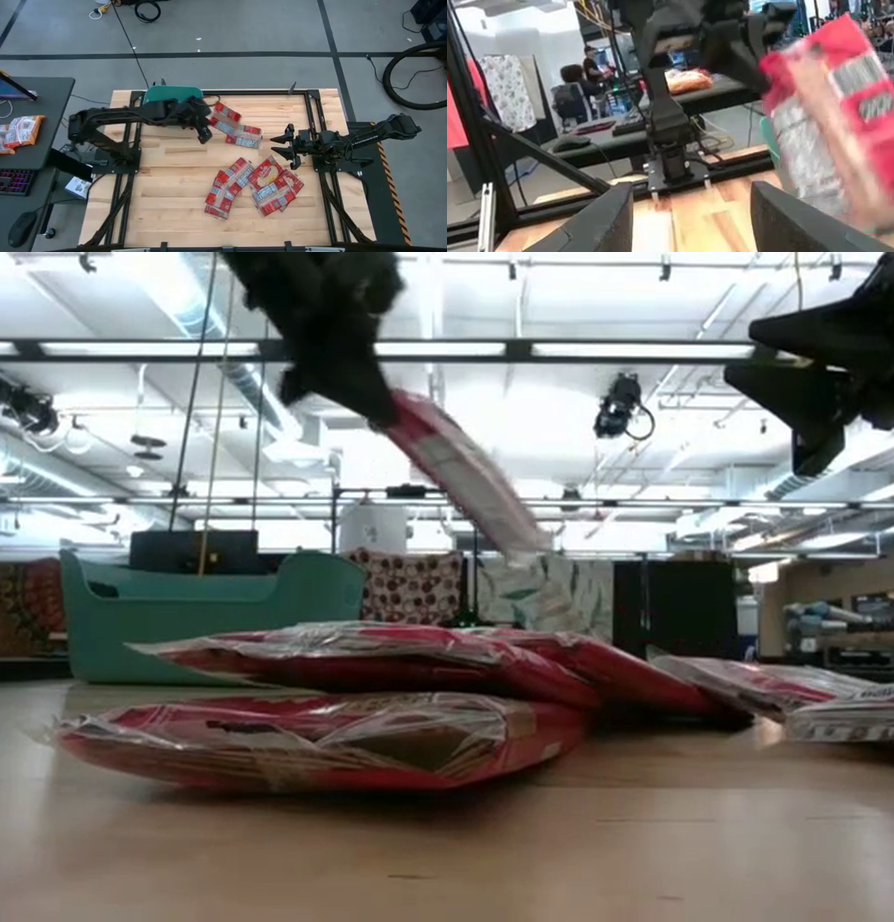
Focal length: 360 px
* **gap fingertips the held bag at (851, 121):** 9 inches
